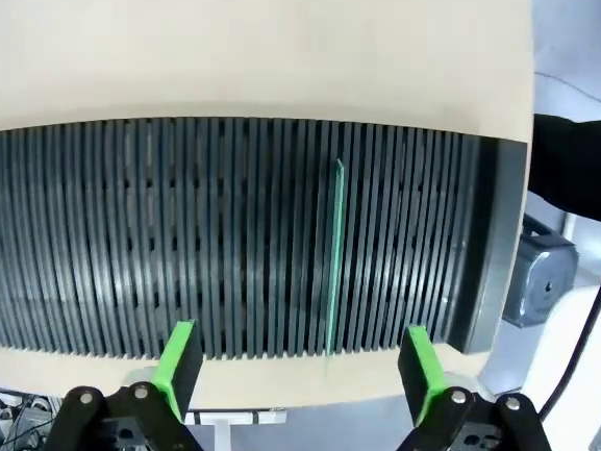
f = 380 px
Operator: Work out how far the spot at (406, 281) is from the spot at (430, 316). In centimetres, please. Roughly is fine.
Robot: ~4 cm
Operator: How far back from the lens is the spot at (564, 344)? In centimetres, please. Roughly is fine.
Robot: ~39 cm
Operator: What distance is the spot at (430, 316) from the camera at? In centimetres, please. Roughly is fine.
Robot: ~29 cm
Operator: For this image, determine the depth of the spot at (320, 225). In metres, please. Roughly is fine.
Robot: ~0.26 m
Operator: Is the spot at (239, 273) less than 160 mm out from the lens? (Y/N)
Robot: N
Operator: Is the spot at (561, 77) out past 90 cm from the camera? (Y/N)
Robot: Y
